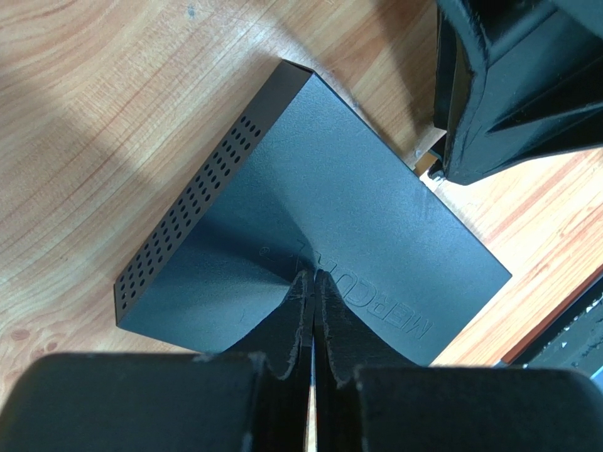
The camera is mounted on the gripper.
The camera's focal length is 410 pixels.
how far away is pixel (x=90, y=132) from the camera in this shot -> 12.3 centimetres
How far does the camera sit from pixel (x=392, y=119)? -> 16.2 centimetres
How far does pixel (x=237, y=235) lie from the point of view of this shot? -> 13.1 centimetres
